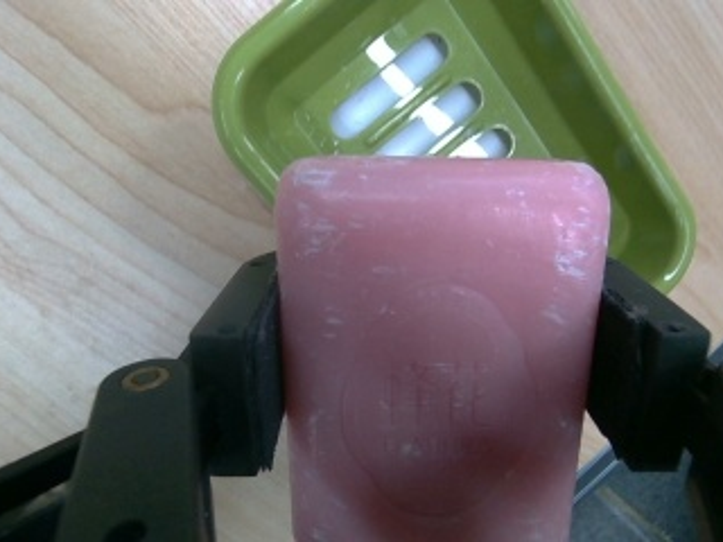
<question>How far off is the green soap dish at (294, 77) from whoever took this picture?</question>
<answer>about 14.0 cm</answer>
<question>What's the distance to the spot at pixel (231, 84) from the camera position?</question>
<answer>about 11.6 cm</answer>
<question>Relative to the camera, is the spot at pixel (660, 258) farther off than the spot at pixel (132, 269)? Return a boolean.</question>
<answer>false</answer>
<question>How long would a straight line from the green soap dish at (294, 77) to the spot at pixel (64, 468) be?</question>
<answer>about 11.0 cm</answer>
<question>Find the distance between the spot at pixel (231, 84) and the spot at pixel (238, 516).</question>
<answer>about 15.5 cm</answer>
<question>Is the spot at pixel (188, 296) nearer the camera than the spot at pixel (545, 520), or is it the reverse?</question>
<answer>the spot at pixel (545, 520)</answer>
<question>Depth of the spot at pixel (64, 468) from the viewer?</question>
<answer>about 6.9 cm</answer>
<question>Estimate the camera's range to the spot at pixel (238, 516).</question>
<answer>about 18.9 cm</answer>
